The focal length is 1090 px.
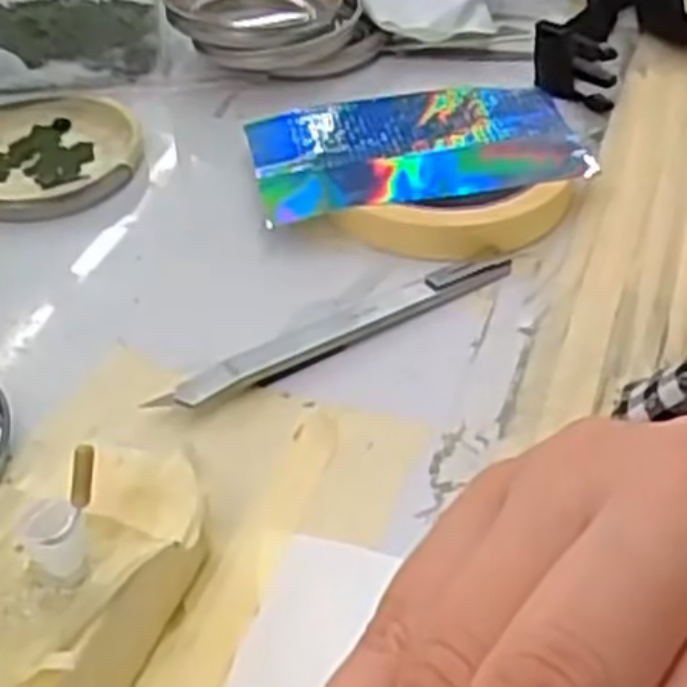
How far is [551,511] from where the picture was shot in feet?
0.52

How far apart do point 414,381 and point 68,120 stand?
8.43 inches

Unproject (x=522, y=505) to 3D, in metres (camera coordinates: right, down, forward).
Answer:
(0.027, 0.025, 0.166)

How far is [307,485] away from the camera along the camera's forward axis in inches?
12.35

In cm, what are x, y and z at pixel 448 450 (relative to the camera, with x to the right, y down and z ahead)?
(3.1, 3.1, 32.1)

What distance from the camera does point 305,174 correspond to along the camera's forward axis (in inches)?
16.10

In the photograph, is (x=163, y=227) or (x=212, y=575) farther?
(x=163, y=227)

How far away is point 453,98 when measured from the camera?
43.7 cm

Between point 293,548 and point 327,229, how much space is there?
0.467 feet

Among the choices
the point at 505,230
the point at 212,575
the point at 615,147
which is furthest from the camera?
the point at 615,147

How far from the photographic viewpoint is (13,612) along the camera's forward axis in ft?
0.80

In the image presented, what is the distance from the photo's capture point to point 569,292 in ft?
1.21

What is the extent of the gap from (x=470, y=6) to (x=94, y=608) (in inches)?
13.93

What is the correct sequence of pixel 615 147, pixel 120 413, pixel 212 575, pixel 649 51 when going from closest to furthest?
1. pixel 212 575
2. pixel 120 413
3. pixel 615 147
4. pixel 649 51

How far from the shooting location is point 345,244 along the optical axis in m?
0.40

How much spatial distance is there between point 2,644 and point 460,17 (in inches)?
14.32

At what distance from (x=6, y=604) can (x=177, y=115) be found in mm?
278

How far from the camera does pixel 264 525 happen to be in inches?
11.75

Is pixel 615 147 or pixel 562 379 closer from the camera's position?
pixel 562 379

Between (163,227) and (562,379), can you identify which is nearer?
(562,379)

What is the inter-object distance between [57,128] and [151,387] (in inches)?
6.83

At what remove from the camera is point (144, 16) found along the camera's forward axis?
1.755ft

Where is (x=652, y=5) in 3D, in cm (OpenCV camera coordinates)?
(14.7, -16.1, 51.8)
